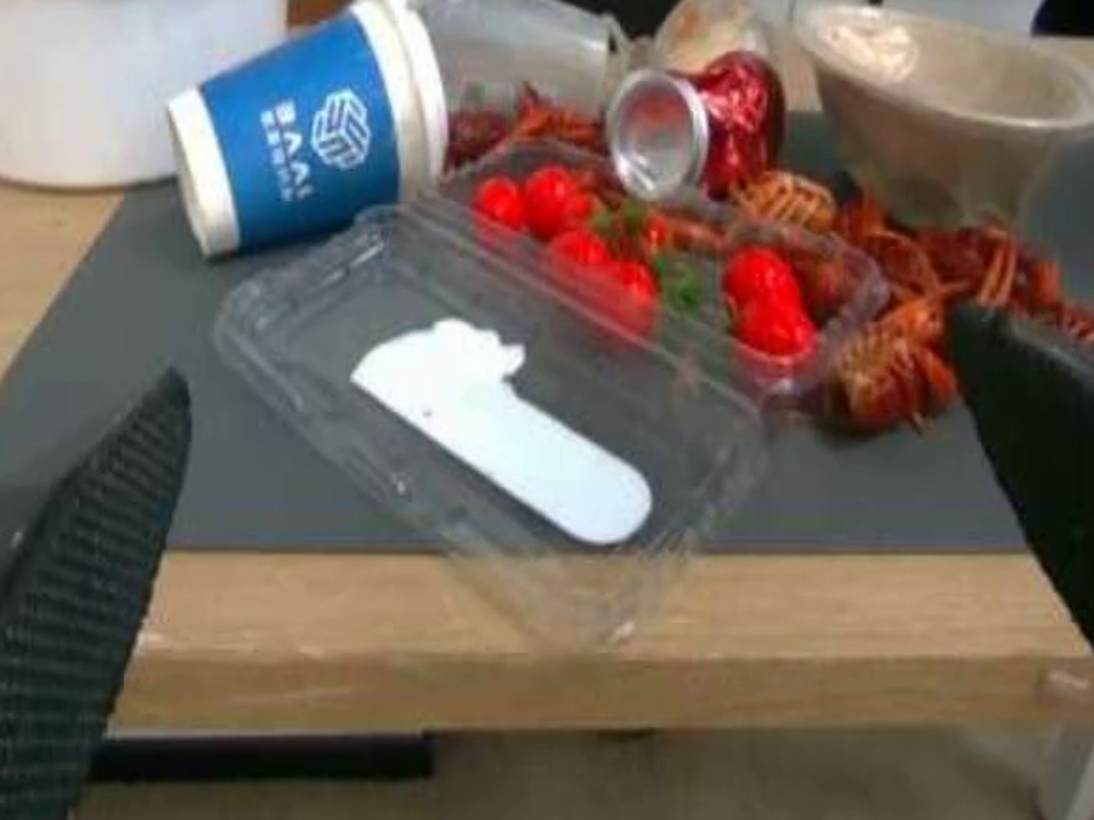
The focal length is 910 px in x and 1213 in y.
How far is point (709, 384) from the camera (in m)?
0.313
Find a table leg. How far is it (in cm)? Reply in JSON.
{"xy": [1078, 768], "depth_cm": 107.0}
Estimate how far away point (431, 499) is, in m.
0.286
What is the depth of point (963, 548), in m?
0.283
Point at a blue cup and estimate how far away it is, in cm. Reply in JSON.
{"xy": [326, 128], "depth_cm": 40.9}
